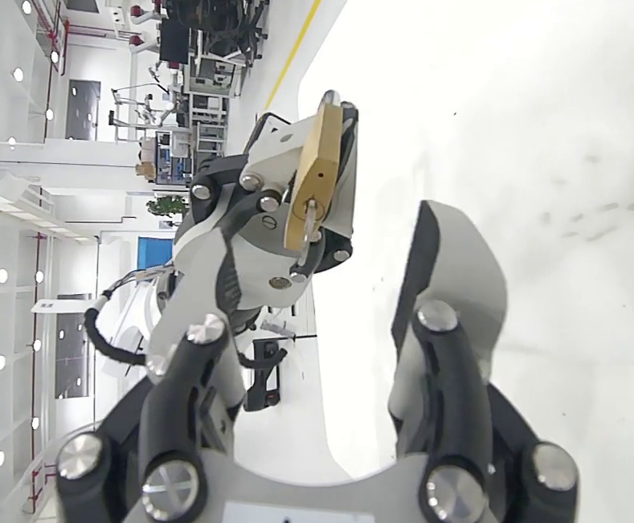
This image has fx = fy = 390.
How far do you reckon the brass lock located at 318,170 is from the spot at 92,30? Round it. Approx. 6.9m.
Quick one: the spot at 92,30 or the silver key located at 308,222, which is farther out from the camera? The spot at 92,30.
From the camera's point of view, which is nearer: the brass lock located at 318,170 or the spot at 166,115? The brass lock located at 318,170.
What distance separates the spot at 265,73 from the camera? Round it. Approx. 3.8m.
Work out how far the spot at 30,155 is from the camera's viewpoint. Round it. Approx. 4.0m.
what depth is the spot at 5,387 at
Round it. Approx. 4.6m.
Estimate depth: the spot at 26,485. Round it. Approx. 4.7m.
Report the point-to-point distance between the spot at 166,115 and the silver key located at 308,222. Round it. Approx. 5.8m.
